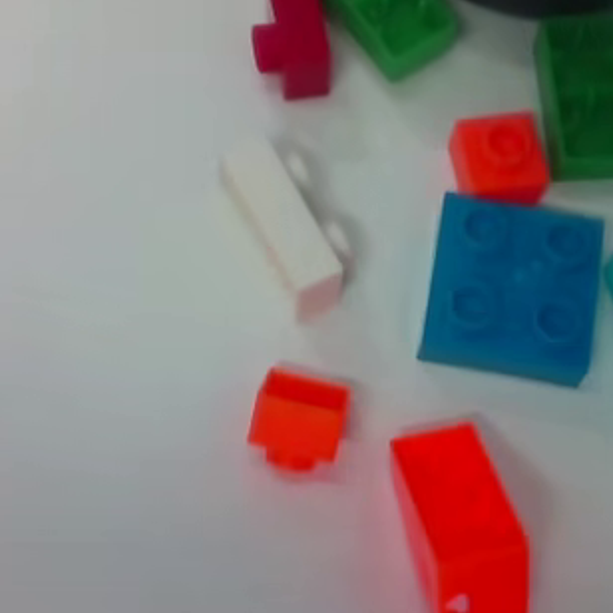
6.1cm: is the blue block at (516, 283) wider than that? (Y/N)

N.

